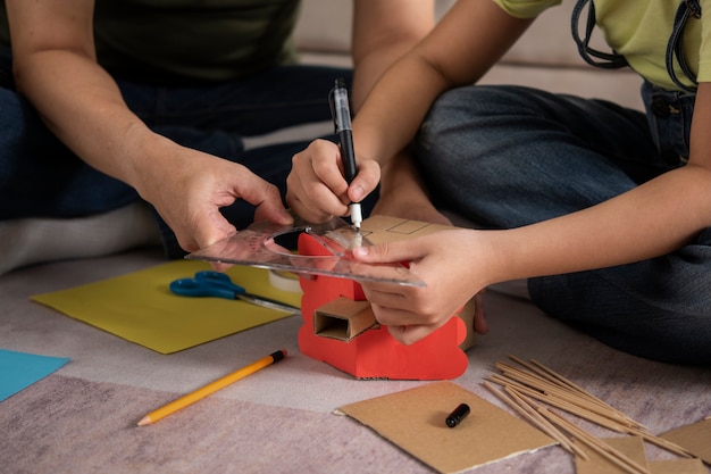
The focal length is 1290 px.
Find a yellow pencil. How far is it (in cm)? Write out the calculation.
Location: (211, 388)
Edge pixels: (139, 424), (285, 351)
Span in pixels = √((285 − 139)² + (424 − 351)²) = 163 px
Actual span ≈ 13.4 cm
Distance = focal length × actual span ÷ span in pixels = 1290 × 13.4 ÷ 163 = 106.0 cm
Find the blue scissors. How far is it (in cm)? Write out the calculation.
Location: (224, 290)
Edge pixels: (170, 282), (299, 308)
Span in pixels = √((299 − 170)² + (308 − 282)²) = 132 px
Actual span ≈ 13.2 cm
Distance = focal length × actual span ÷ span in pixels = 1290 × 13.2 ÷ 132 = 129.0 cm
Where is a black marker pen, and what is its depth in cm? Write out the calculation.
Location: (345, 140)
Edge pixels: (336, 80), (358, 231)
Span in pixels = √((358 − 336)² + (231 − 80)²) = 153 px
Actual span ≈ 12.7 cm
Distance = focal length × actual span ÷ span in pixels = 1290 × 12.7 ÷ 153 = 107.1 cm
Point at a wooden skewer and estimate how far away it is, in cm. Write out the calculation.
Location: (570, 400)
Edge pixels: (495, 366), (691, 455)
Span in pixels = √((691 − 495)² + (455 − 366)²) = 215 px
Actual span ≈ 17.8 cm
Distance = focal length × actual span ÷ span in pixels = 1290 × 17.8 ÷ 215 = 106.8 cm
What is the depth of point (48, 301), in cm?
129.8
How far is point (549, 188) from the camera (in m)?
1.245
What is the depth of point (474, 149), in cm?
127.9
